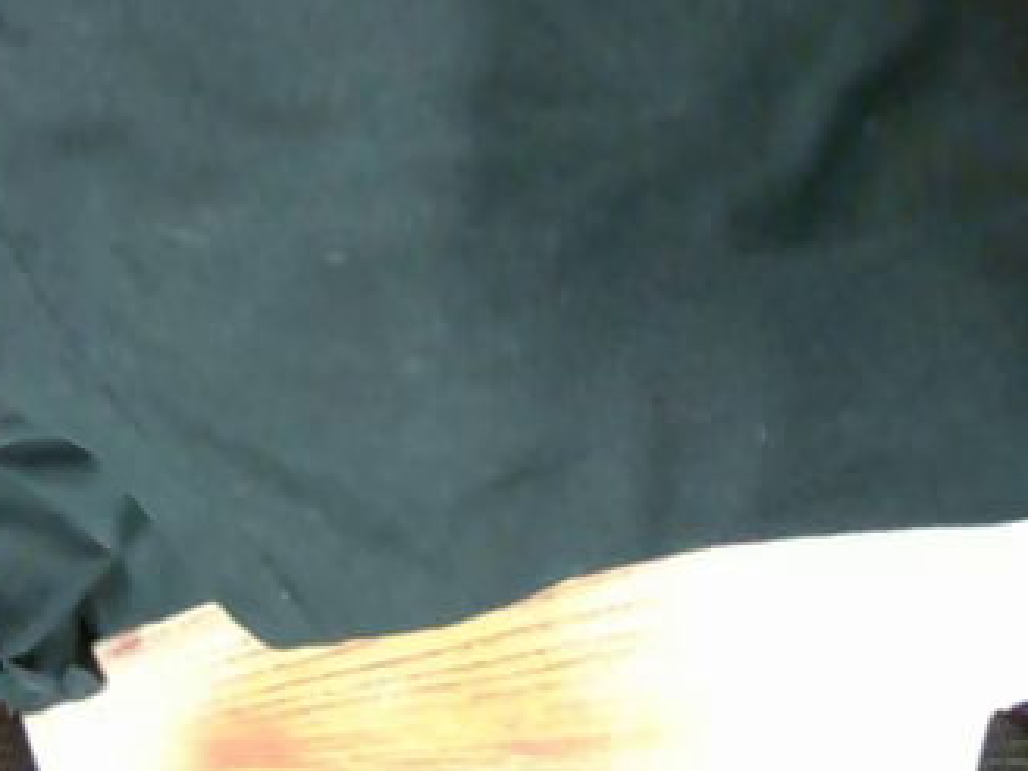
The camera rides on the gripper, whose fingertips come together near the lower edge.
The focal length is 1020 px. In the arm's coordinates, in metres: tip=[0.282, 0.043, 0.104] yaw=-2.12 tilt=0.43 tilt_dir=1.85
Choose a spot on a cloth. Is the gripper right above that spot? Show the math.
Cloth: pixel (340, 227)
Spot straight below the gripper: (693, 185)
Offset right in the picture: about -0.063 m
Offset up in the picture: about -0.018 m
Picture right, in the arm's axes = (cos(yaw), sin(yaw)) = (cos(-2.12), sin(-2.12)) = (-0.522, -0.853)
Picture up, in the arm's axes = (-sin(yaw), cos(yaw)) = (0.853, -0.522)
Move = offset right * picture right + offset up * picture up = -0.063 * (-0.522, -0.853) + (-0.018) * (0.853, -0.522) = (0.018, 0.063) m
Goal = tip + move = (0.282, 0.043) + (0.018, 0.063) = (0.300, 0.106) m
Length of the move = sqrt(0.018^2 + 0.063^2) = 0.066 m
Lined up (within 0.02 m)? 0.066 >= 0.02, so no
